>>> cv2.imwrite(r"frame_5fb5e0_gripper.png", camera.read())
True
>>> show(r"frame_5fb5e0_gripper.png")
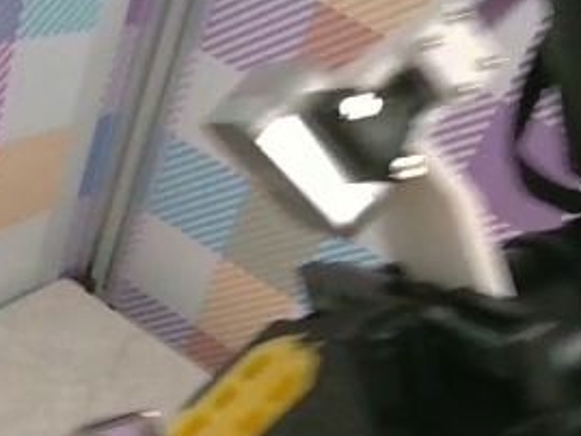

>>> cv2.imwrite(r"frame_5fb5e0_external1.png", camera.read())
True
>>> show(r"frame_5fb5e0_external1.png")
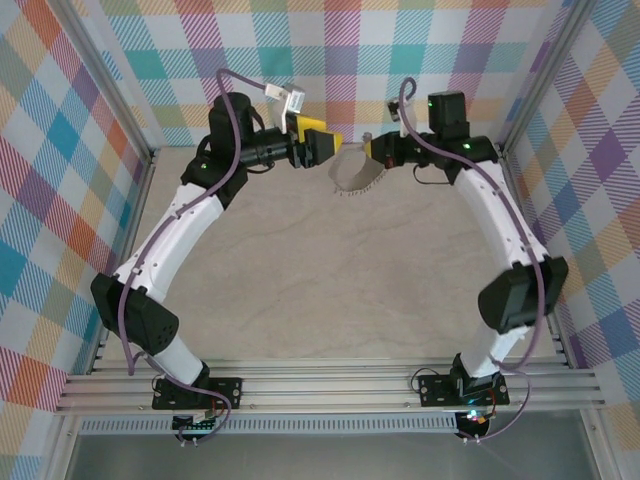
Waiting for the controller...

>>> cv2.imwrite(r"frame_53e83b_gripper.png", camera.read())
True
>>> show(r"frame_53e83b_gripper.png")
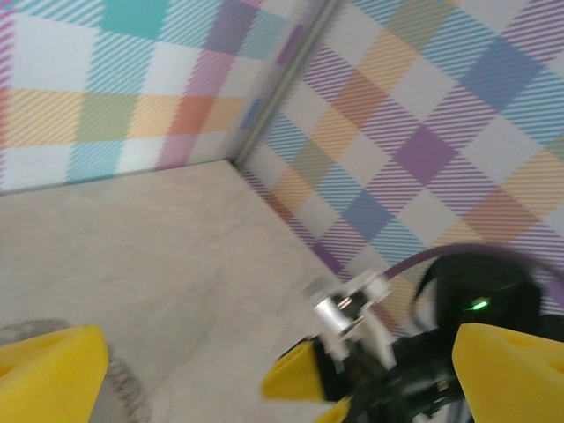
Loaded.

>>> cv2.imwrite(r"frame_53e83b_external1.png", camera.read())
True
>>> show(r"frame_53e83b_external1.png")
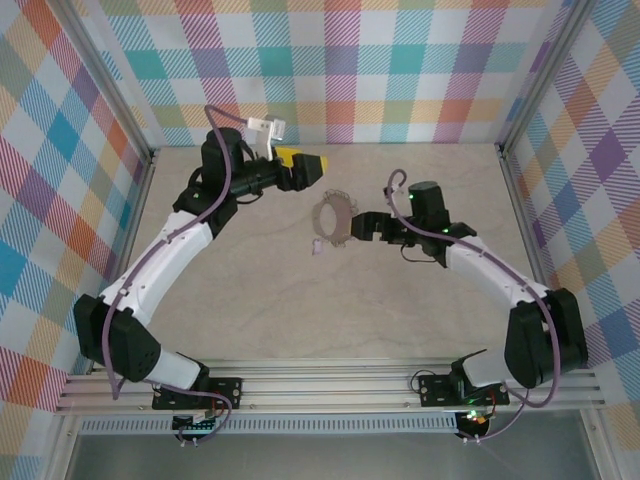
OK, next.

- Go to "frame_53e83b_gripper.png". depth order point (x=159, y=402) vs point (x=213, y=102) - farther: Point (x=213, y=102)
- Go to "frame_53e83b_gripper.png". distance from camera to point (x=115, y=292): 0.467 meters
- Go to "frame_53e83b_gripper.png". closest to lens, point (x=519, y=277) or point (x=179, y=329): Point (x=519, y=277)
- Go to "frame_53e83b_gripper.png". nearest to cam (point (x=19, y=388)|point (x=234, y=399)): Point (x=19, y=388)
